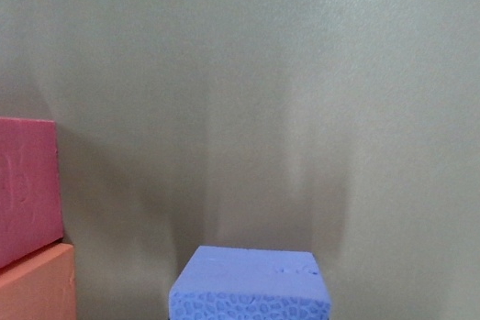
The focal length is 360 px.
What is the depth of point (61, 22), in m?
0.162
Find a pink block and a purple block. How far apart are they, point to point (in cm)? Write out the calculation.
Pink block: pixel (17, 214), depth ~ 14.8 cm
Purple block: pixel (251, 308), depth ~ 13.4 cm
Offset in the image plane ~ 10.5 cm
Depth offset = 14.8 - 13.4 = 1.4 cm
Total distance = sqrt(offset in the image plane**2 + depth offset**2) = sqrt(10.5**2 + 1.4**2) = 10.6 cm
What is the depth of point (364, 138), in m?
0.175
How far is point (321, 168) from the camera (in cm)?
17.7
